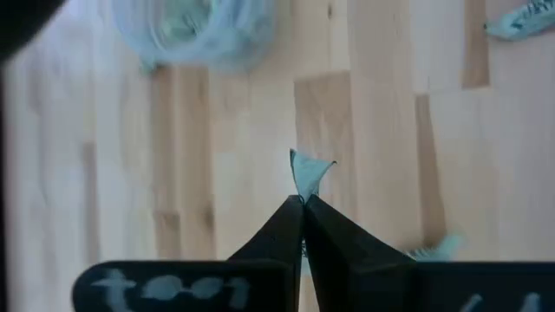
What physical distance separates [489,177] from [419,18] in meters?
0.12

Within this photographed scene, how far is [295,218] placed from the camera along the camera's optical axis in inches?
3.23

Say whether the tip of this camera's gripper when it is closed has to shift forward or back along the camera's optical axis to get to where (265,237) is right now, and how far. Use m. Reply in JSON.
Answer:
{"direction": "back", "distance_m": 0.040}

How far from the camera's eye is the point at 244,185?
10.03 inches

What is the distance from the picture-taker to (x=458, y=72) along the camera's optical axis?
0.19m

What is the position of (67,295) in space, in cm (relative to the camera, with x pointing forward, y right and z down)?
(36.8, -28.1, 18.0)

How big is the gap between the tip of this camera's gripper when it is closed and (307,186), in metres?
0.009

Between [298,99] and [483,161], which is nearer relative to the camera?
[483,161]

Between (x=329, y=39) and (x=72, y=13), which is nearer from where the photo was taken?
(x=329, y=39)

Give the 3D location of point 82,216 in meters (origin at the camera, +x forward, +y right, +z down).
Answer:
(0.353, -0.250, 0.072)

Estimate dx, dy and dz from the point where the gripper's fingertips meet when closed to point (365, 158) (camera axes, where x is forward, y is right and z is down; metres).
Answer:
(0.101, 0.055, -0.020)

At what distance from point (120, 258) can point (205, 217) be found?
0.14 m

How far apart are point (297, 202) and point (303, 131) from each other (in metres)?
0.14

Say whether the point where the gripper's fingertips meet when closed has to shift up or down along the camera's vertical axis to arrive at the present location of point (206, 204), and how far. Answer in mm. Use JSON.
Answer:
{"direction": "down", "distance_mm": 25}

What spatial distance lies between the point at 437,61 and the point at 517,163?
82mm

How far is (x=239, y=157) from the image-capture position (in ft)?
0.84

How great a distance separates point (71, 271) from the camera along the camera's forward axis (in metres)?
0.36

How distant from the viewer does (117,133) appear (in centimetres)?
32.5

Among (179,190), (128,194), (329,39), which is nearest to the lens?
(329,39)

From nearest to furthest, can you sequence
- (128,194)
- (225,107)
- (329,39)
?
(329,39), (225,107), (128,194)

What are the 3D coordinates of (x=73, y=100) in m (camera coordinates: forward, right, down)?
(0.360, -0.267, -0.075)

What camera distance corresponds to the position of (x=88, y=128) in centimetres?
34.8

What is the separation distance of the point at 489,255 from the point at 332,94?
6.00 inches

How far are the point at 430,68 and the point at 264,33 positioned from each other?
12.7cm

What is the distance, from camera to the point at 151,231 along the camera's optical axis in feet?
1.00

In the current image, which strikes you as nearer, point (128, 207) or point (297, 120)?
point (297, 120)

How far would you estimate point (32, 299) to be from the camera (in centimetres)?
40.1
